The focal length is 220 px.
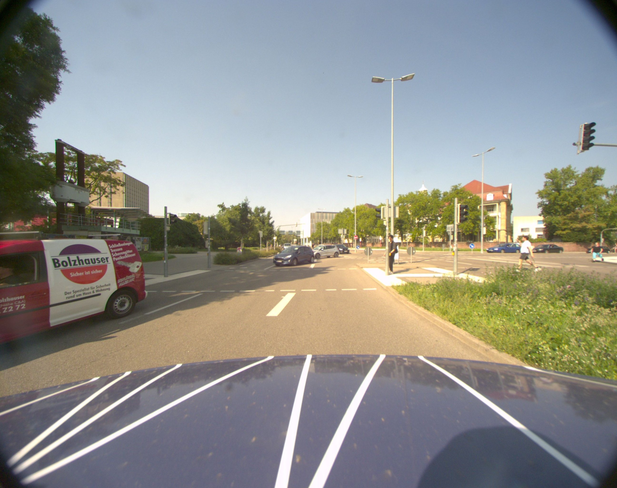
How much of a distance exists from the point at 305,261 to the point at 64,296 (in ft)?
45.1

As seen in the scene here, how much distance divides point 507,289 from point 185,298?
920 centimetres

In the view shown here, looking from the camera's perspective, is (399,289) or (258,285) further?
(258,285)

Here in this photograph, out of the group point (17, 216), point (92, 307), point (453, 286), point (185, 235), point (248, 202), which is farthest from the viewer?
point (185, 235)

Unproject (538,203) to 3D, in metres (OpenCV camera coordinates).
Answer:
(67.97, -12.70, 64.28)

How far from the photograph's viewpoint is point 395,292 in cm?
647

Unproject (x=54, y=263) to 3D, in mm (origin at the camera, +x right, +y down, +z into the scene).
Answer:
(-4501, 302, 3826)

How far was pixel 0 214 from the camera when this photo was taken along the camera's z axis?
11222 millimetres

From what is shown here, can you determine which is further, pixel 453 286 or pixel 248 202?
pixel 248 202

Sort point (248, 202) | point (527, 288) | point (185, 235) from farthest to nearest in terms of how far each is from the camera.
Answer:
point (185, 235), point (248, 202), point (527, 288)

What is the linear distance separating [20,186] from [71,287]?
11507 mm

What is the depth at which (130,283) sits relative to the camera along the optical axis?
16.6 feet

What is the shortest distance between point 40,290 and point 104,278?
0.93m

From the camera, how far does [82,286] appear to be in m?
4.12

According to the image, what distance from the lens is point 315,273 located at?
1238 cm

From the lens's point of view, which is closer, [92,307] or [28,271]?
[28,271]

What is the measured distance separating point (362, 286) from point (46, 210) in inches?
782

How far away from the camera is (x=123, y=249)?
510 cm

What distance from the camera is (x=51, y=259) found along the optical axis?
3790 millimetres

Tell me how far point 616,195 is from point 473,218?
2667 cm

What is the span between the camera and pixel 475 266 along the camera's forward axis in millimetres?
13700

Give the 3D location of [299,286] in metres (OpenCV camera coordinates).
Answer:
(-0.41, 1.57, 8.60)

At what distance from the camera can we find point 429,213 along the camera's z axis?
65.8 metres
